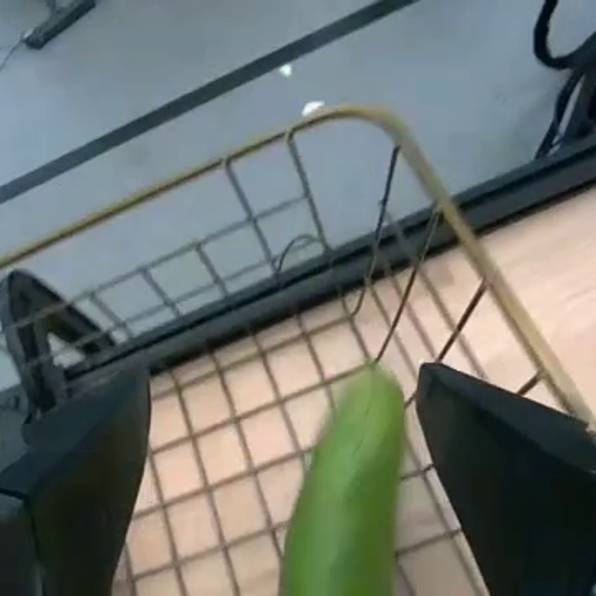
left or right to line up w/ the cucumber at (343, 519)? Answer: right
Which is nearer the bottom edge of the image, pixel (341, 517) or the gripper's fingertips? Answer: pixel (341, 517)
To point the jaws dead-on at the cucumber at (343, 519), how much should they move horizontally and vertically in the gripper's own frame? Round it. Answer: right: 3 centimetres, then down: 8 centimetres
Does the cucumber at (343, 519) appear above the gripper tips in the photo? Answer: no
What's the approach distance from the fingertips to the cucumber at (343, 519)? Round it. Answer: 5 centimetres
